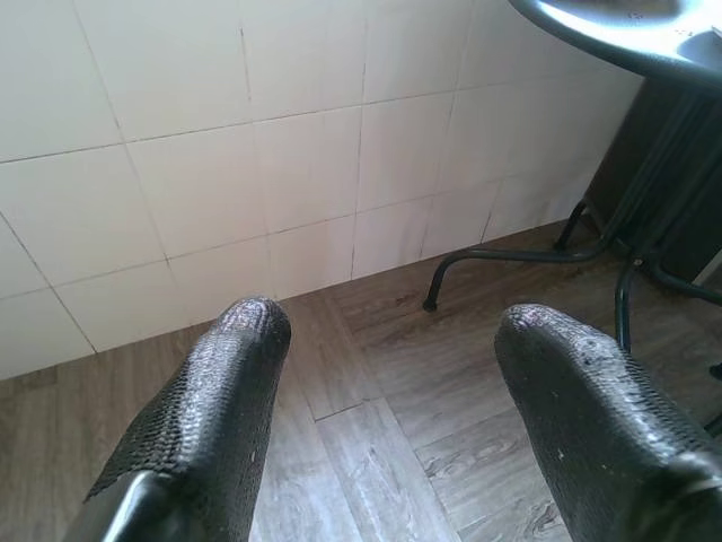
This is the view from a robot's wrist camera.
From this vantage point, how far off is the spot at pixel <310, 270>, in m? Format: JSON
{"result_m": 0.965}
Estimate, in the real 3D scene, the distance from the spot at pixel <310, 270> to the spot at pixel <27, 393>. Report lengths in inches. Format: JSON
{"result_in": 22.2}
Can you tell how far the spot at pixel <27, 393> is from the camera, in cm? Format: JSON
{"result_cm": 82.2}
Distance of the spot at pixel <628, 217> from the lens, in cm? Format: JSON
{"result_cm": 75.5}
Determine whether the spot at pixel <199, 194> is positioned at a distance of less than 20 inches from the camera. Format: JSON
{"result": false}
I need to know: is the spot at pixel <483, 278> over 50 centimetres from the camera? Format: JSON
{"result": true}
